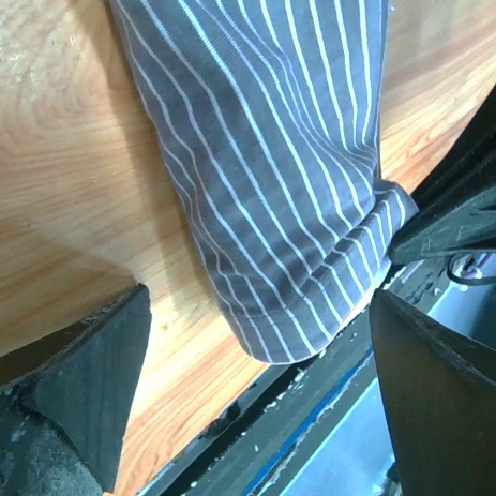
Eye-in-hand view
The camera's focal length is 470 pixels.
- remaining gripper advance to the striped cloth at <255, 54>: 2.9cm
